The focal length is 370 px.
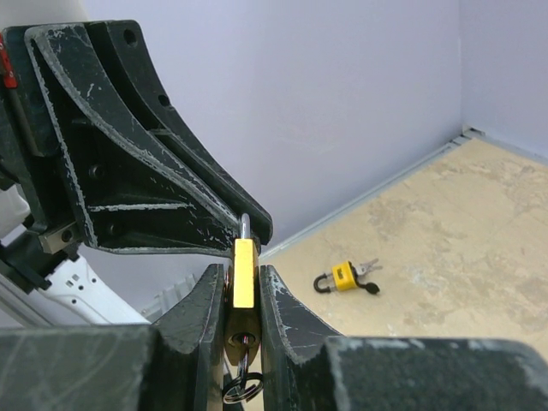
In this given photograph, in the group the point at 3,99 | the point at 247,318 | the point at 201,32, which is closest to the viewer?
the point at 247,318

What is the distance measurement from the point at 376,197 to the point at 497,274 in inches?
11.28

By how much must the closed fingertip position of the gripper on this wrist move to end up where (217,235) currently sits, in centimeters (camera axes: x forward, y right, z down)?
(0.8, -1.2, -1.6)

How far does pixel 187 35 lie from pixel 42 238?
1.727 ft

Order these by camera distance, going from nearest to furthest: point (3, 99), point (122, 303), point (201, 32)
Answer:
point (3, 99) → point (122, 303) → point (201, 32)

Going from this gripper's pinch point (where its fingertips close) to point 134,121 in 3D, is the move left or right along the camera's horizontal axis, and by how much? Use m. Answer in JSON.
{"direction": "left", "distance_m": 0.046}

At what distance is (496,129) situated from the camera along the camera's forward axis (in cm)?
84.8

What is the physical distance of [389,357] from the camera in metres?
0.033

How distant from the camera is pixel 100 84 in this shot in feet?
0.479

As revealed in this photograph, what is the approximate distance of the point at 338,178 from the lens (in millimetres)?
856

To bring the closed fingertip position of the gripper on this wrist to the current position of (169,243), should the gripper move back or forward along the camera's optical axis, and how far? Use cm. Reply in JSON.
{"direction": "forward", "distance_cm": 1.9}

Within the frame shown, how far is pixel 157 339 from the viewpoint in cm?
3.8

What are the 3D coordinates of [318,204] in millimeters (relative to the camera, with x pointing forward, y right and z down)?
(870, 100, -3)

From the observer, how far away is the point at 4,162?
17.1 cm

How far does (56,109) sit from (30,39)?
0.085ft

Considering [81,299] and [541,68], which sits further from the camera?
[541,68]

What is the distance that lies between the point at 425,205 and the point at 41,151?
734 millimetres

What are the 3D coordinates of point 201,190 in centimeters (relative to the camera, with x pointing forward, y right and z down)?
(15.2, -3.0, -0.6)

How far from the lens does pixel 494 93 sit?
2.636ft

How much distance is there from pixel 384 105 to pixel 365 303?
42.4 centimetres

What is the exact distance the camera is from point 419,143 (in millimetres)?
902

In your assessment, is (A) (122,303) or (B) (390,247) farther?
(B) (390,247)

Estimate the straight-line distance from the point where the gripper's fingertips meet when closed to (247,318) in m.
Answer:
0.034

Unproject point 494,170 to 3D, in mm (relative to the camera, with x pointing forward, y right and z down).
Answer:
(770, 439, -69)

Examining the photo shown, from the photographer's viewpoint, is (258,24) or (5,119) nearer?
(5,119)

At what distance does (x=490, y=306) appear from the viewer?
22.42 inches

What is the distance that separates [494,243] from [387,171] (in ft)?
1.026
